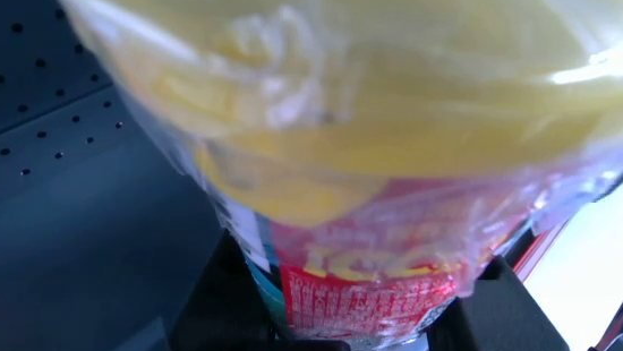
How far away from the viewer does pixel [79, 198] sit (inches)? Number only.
11.1
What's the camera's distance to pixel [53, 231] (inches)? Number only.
10.4
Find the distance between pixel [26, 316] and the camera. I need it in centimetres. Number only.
23.2
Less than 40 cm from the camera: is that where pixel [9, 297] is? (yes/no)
yes
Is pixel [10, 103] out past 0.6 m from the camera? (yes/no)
no
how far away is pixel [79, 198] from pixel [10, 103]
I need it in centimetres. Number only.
7.9
